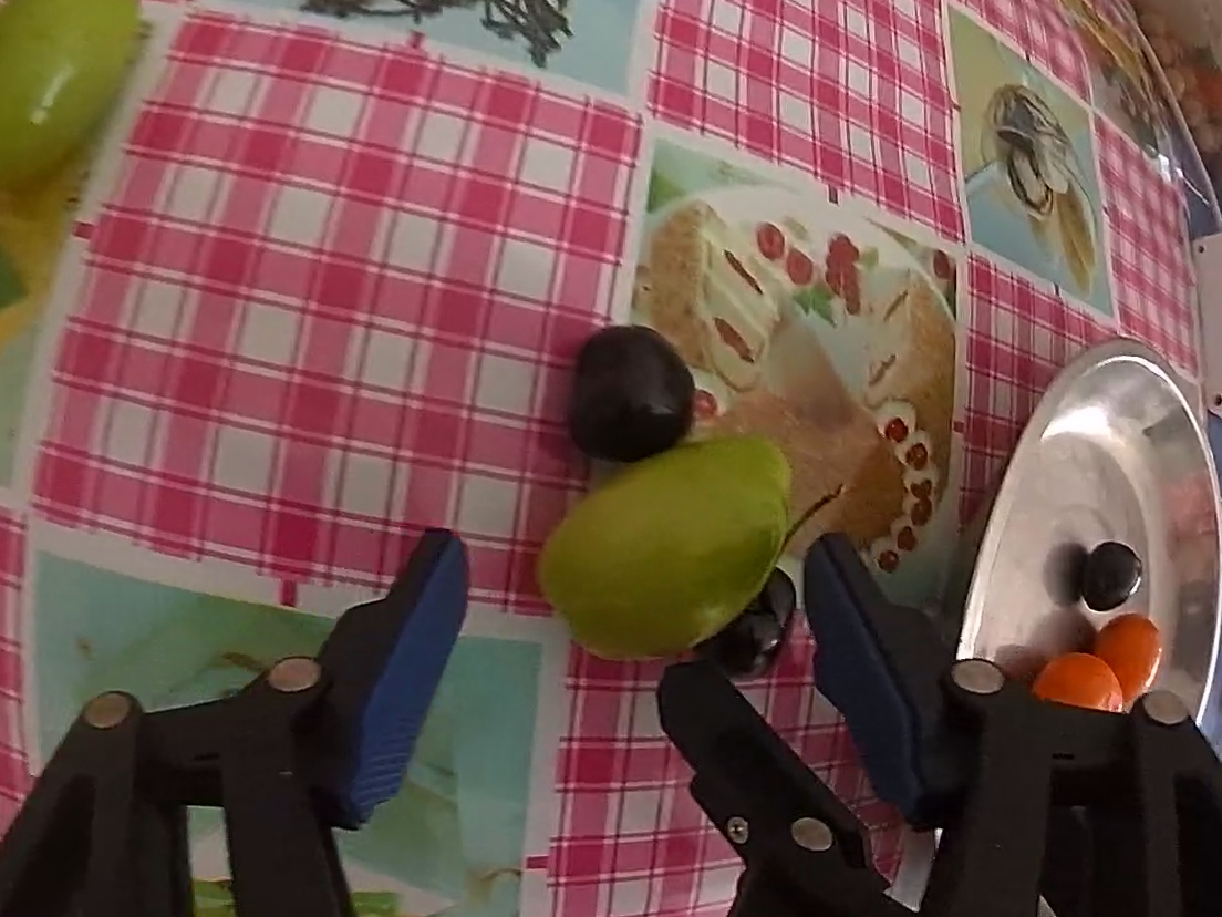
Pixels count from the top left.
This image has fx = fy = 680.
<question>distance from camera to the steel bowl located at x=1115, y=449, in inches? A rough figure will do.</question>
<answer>9 inches</answer>
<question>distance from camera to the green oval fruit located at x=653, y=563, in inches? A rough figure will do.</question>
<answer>5 inches</answer>
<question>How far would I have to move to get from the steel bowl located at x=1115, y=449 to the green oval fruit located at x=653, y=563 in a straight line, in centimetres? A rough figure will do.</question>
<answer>24 centimetres</answer>
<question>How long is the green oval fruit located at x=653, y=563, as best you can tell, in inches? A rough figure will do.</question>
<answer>2 inches</answer>
